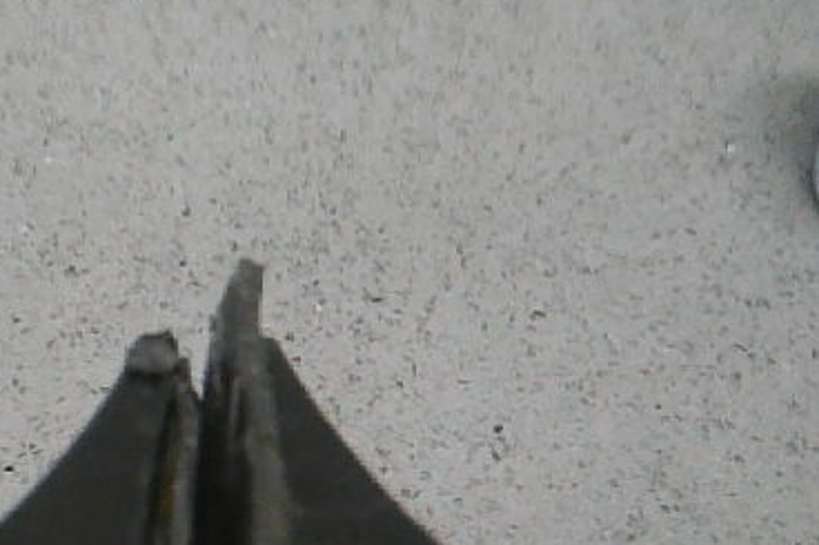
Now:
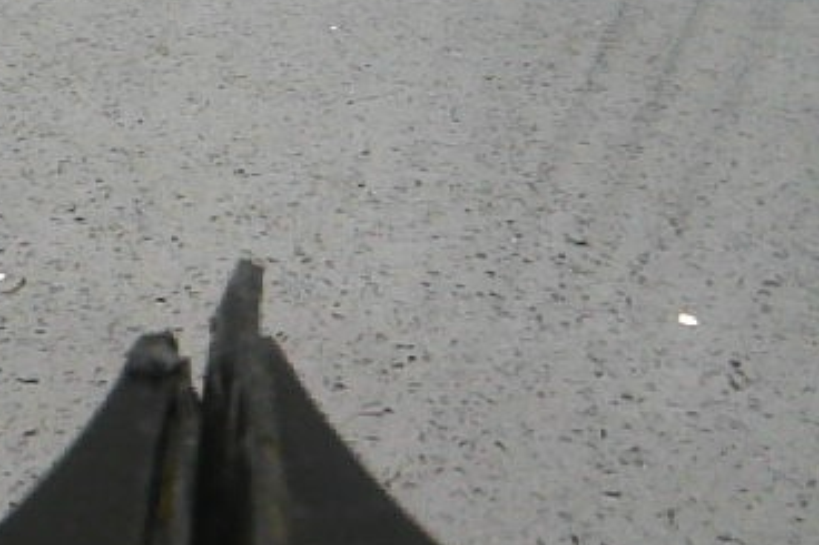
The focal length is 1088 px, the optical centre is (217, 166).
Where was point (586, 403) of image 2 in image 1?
hidden
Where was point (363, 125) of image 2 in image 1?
[183, 170]
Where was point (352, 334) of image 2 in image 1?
hidden
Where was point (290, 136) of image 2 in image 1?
[114, 206]
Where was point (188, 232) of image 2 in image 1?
[26, 370]
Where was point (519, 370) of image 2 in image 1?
hidden
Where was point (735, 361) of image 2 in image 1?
[498, 426]
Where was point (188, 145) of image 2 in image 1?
[18, 242]
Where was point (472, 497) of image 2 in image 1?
out of view
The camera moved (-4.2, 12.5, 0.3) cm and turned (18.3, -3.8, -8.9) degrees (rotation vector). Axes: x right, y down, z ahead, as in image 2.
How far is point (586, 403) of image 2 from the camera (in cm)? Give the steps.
In image 1: hidden, so can't triangulate
Depth ≈ 22.9 cm
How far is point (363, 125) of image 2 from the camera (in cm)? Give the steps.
In image 1: (183, 170)
Lens distortion: small
Corrected for the turn = (183, 170) rotated by (-18.3, 3.8, 8.9) degrees = (227, 529)
Parallax in y = 529 - 125 = 404 px
Pixels from centre = 529 - 166 = 363 px
Depth = (focal length * move down - pixels from centre * move ahead) / parallax = (1088 * 12.5 - 363 * 0.3) / 404 = (13600 - 108.9) / 404 = 13491.1 / 404 = 33.4 cm
